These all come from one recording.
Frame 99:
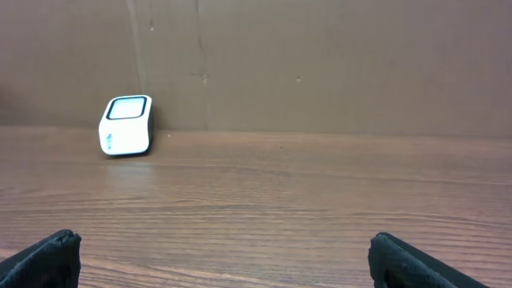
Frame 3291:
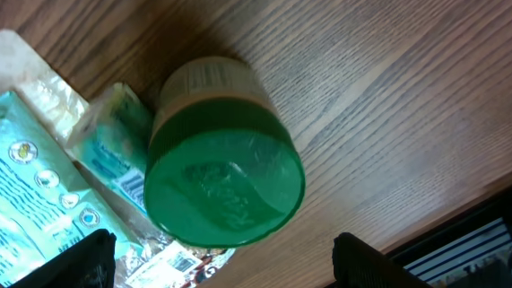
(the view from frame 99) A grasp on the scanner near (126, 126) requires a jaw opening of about 3.8 in.
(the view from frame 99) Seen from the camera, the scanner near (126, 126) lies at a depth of 21.0 in.
